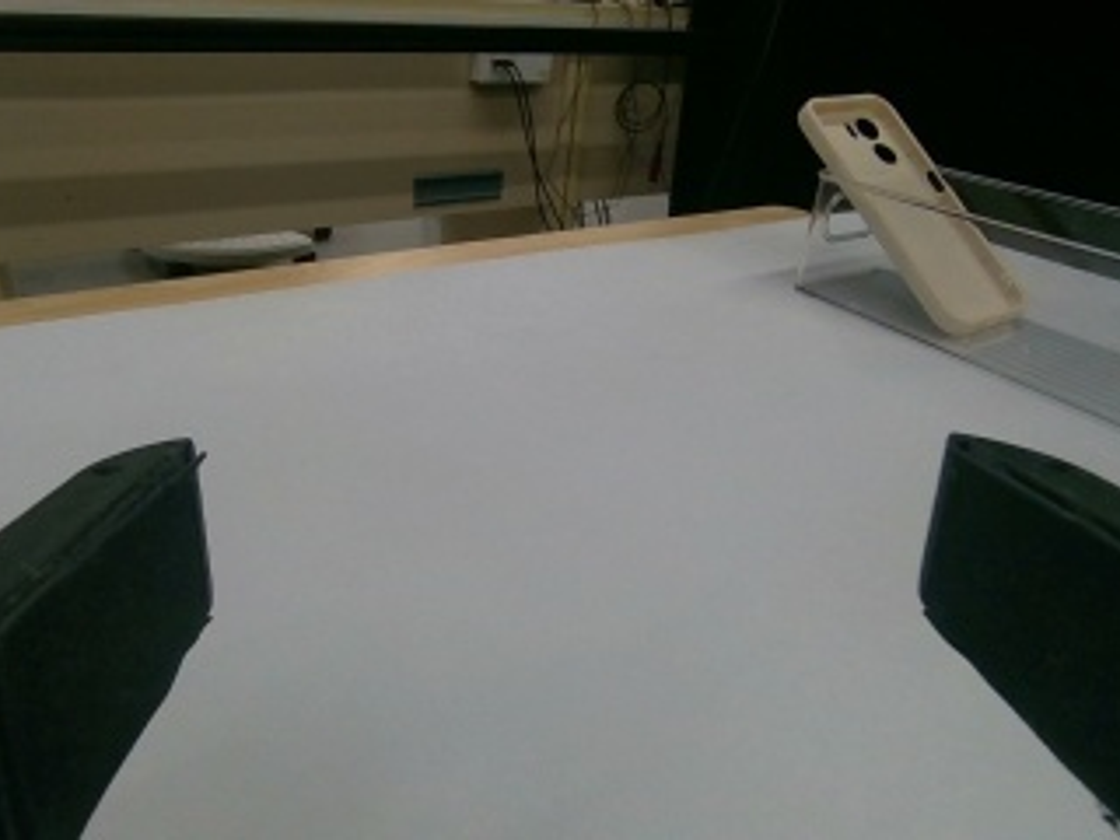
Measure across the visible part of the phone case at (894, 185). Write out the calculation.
True size ≈ 16.9 cm
Edges: (835, 99), (990, 324)
Size in the image = sqrt((990 - 835)^2 + (324 - 99)^2) = 273 px
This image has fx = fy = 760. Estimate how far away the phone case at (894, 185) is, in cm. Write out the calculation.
Depth = focal length * true size / size in the image = 760 * 16.9 / 273 = 47.0 cm
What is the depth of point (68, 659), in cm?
6.5
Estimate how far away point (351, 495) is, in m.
0.274
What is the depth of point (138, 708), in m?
0.077
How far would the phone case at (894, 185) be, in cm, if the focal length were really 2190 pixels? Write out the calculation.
Depth = focal length * true size / size in the image = 2190 * 16.9 / 273 = 135.6 cm
